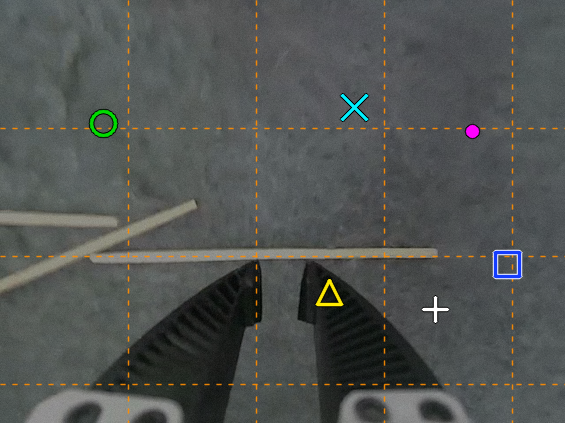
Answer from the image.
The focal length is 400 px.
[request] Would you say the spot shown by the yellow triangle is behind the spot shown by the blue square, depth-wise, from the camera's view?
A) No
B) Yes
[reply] A) No
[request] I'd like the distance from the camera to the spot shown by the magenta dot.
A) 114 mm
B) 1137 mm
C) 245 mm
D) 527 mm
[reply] C) 245 mm
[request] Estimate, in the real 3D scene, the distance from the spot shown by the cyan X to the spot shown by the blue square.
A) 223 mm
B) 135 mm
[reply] B) 135 mm
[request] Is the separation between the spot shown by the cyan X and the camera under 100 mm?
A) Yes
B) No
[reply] B) No
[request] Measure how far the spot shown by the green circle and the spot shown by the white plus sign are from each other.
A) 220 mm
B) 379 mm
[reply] A) 220 mm
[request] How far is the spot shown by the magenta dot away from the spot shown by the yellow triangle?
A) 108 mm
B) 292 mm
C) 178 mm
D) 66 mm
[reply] C) 178 mm
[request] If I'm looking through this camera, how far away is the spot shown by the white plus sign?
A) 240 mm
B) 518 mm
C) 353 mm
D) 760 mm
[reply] A) 240 mm
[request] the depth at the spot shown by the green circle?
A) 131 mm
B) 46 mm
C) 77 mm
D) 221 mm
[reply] D) 221 mm
